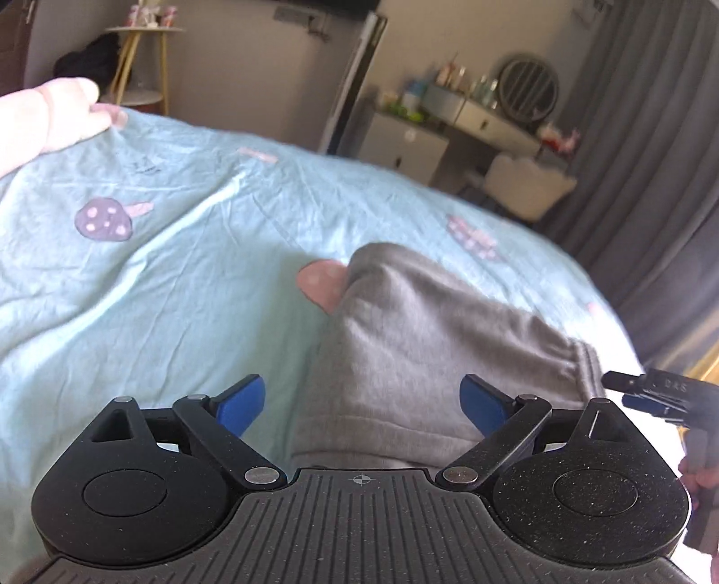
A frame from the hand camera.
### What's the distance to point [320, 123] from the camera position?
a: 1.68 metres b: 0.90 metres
a

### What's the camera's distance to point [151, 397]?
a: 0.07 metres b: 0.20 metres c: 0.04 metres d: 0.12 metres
b

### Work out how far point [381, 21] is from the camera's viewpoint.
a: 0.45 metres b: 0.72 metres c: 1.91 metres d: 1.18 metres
d

